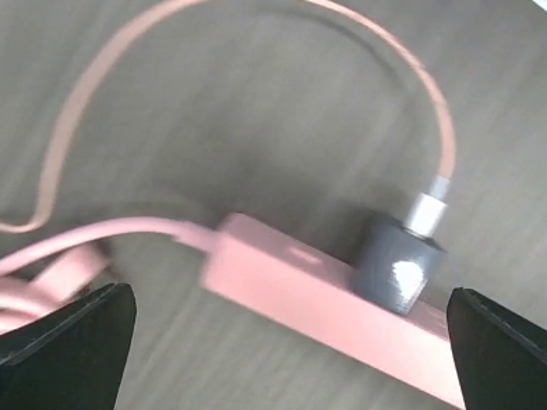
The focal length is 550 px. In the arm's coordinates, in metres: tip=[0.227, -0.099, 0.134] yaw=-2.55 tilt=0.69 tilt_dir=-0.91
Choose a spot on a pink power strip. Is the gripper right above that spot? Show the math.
Pink power strip: pixel (263, 269)
Where the gripper would land: (308, 224)
Error right in the image ≈ -0.016 m
Error up in the image ≈ -0.012 m
Image right, in the arm's axes = (cos(yaw), sin(yaw)) = (cos(-2.55), sin(-2.55)) = (-0.830, -0.558)
Image up, in the arm's axes = (-sin(yaw), cos(yaw)) = (0.558, -0.830)
Move = error right · image right + error up · image up = -0.016 · (-0.830, -0.558) + (-0.012) · (0.558, -0.830) = (0.007, 0.019) m
Target = tip + move = (0.227, -0.099) + (0.007, 0.019) = (0.234, -0.080) m
Distance to move = √(0.007² + 0.019²) = 0.02025 m
Lined up (within 0.02 m)? 0.02025 ≥ 0.02, so no
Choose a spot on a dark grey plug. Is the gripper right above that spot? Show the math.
Dark grey plug: pixel (396, 262)
Where the gripper would land: (308, 224)
Error right in the image ≈ 0.040 m
Error up in the image ≈ -0.009 m
Image right, in the arm's axes = (cos(yaw), sin(yaw)) = (cos(-2.55), sin(-2.55)) = (-0.830, -0.558)
Image up, in the arm's axes = (-sin(yaw), cos(yaw)) = (0.558, -0.830)
Move = error right · image right + error up · image up = 0.040 · (-0.830, -0.558) + (-0.009) · (0.558, -0.830) = (-0.038, -0.015) m
Target = tip + move = (0.227, -0.099) + (-0.038, -0.015) = (0.189, -0.114) m
Distance to move = √((-0.038)² + (-0.015)²) = 0.041 m
Lined up (within 0.02 m)? 0.041 ≥ 0.02, so no
